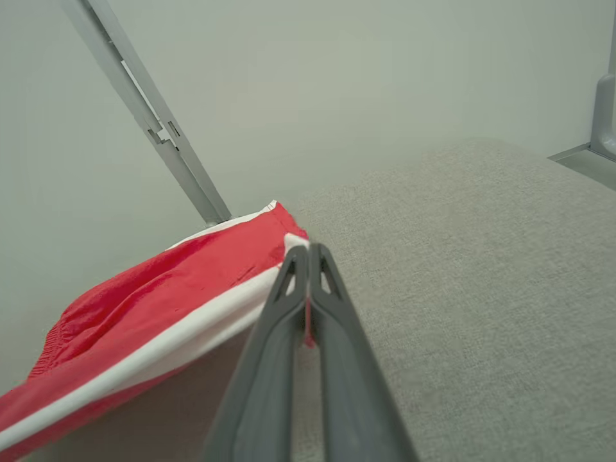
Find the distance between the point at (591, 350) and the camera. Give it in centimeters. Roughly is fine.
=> Estimated at 19 centimeters.
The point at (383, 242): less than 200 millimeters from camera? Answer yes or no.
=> no
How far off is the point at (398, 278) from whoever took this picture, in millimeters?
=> That's 278 millimeters.
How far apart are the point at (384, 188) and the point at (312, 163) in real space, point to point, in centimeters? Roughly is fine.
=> Approximately 39 centimeters.
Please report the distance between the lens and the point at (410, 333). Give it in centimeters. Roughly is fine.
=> 23 centimeters or so.
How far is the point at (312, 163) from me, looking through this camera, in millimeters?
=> The camera is 767 millimeters from the point at (312, 163).
